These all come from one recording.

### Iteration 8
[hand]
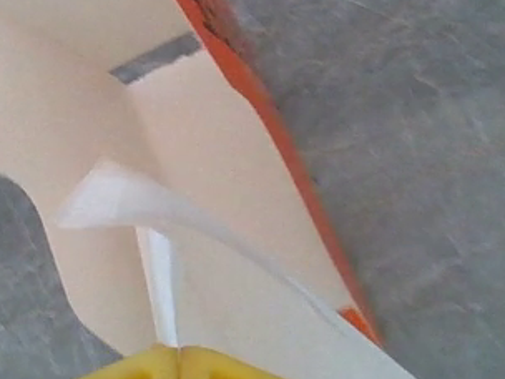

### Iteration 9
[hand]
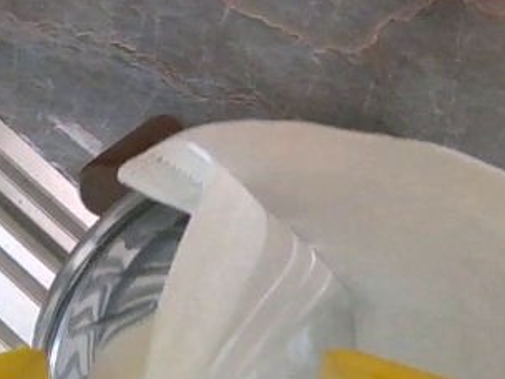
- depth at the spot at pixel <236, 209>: 106 mm
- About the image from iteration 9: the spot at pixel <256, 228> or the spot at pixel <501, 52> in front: the spot at pixel <256, 228>
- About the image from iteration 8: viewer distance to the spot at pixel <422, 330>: 243 mm
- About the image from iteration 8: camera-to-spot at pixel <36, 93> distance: 175 mm
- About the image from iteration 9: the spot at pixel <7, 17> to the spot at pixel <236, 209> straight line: 228 mm
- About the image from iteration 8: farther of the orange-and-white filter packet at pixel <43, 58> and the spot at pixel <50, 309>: the spot at pixel <50, 309>
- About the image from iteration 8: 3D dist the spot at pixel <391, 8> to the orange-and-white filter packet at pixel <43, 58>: 141 mm
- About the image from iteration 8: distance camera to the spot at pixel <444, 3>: 256 mm
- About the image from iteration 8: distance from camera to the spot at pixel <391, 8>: 258 mm
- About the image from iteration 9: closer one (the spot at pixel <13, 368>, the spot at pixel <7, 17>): the spot at pixel <13, 368>
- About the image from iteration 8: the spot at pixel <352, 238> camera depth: 249 mm
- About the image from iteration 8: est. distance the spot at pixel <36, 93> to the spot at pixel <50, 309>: 113 mm
